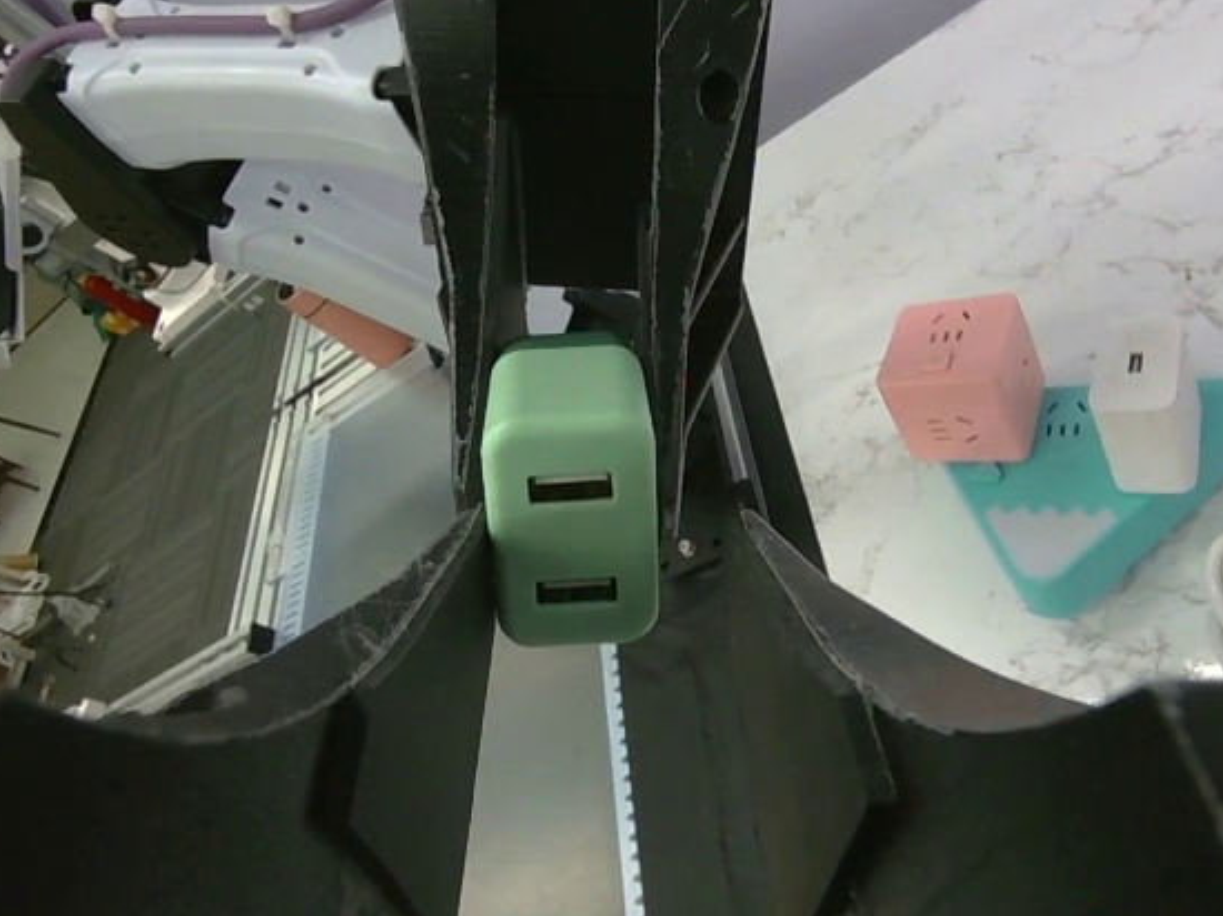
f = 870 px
From the image, the width of the white charger is estimated at 4 centimeters.
The overall length of the white charger works out to 7 centimeters.
Measured from the camera, the white charger is 34 centimeters away.
